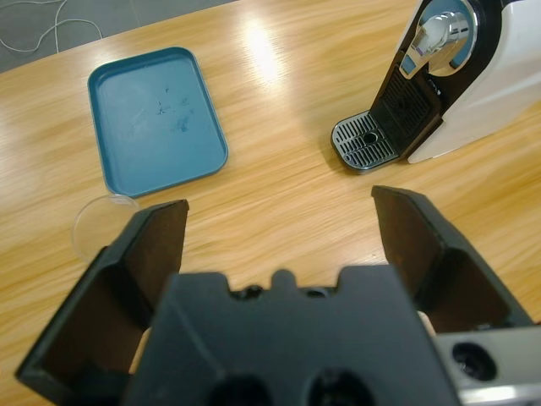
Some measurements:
- Guess how far the spot at (505,226) is from the lens. Report lengths in centimeters. Answer in a sentence.
- Seen from the camera, the spot at (505,226) lies at a depth of 34.5 centimeters.
- Is distance camera to the spot at (235,268) smaller than 70 centimeters? Write 1 for yes and 0 for no.
- 1
- Camera-to-spot at (421,189) range (centimeters)? Answer in a sentence.
- The spot at (421,189) appears at a camera distance of 35.7 centimeters.
- camera to the spot at (164,115) distance pls
Report lengths in centimeters. Answer in a sentence.
- The spot at (164,115) sits 37.8 centimeters from the camera.
- Need depth of the spot at (129,190) from the camera. Report lengths in centimeters. Answer in a sentence.
- The spot at (129,190) appears at a camera distance of 34.3 centimeters.
- quick check: the spot at (100,128) or the spot at (371,57) closer to cam? Answer in a sentence.
- Comparing how far the spot at (100,128) and the spot at (371,57) are from the camera, the nearer is the spot at (100,128).
- Report the point-to-point distance between the spot at (235,268) and the spot at (164,115). Report lengths in centimeters. Answer in a sentence.
- In the real scene, the spot at (235,268) and the spot at (164,115) are separated by 25.5 centimeters, point to point.
